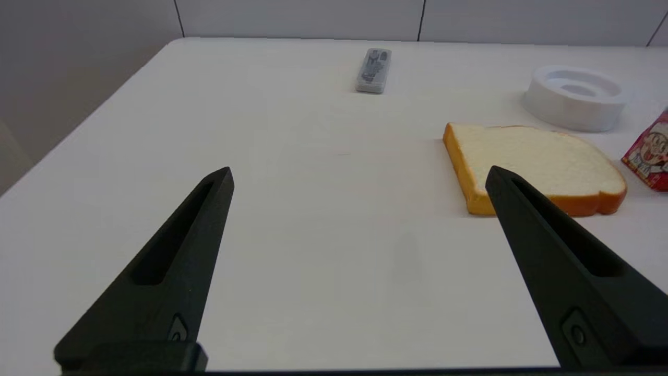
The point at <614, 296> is 5 inches above the table.
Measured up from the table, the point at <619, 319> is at 5 inches.
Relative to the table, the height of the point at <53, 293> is 0 inches.
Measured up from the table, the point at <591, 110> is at 1 inch.
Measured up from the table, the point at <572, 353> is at 4 inches.
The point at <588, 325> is 5 inches above the table.
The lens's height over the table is 7 inches.
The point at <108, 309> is 5 inches above the table.
